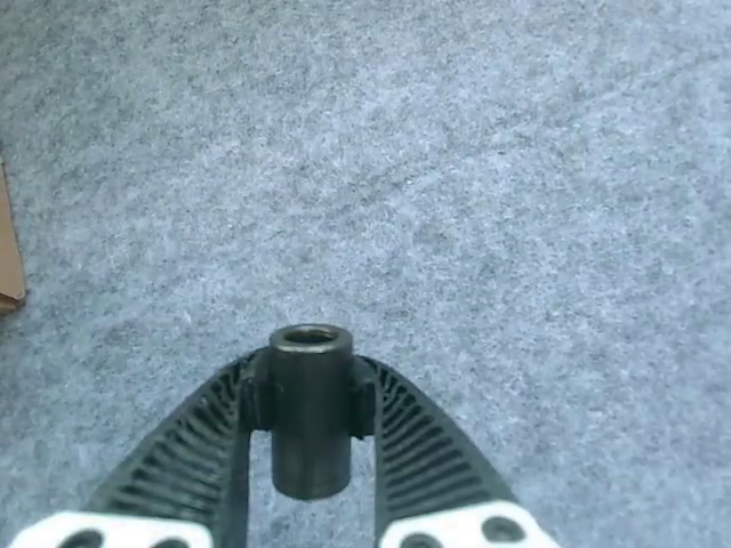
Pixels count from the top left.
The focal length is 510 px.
Prompt: From the camera, how far is the sleeve at pixel (x=310, y=424)?
1) 4.6 in
2) 2.3 in
Response: 1

Prompt: From the camera, how far is the point at (x=516, y=394)?
1) 11.9 in
2) 6.0 in
Response: 2

Prompt: From the camera, how far is the point at (x=641, y=168)?
1) 6.7 in
2) 3.7 in
Response: 1

